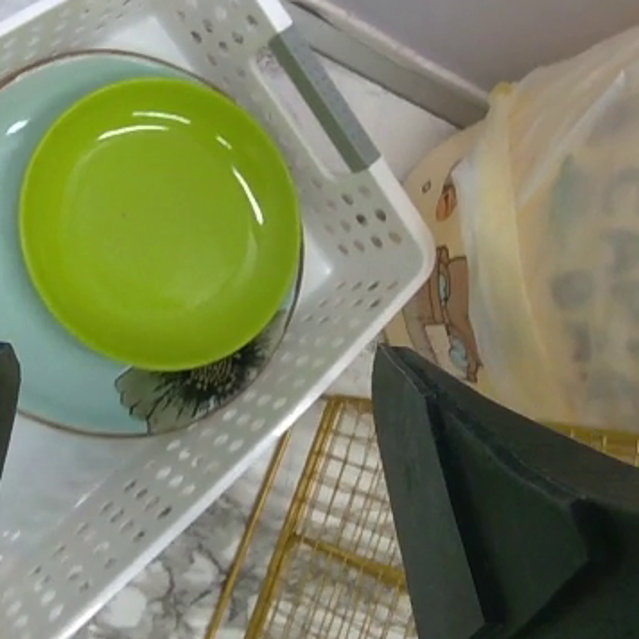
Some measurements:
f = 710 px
Does the green plate at [160, 223] measure narrower than 6 centimetres? Answer in JSON. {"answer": false}
If the camera stays put, does the green plate at [160, 223] need to go right or left to end up horizontally centred? Answer in JSON. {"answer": "right"}
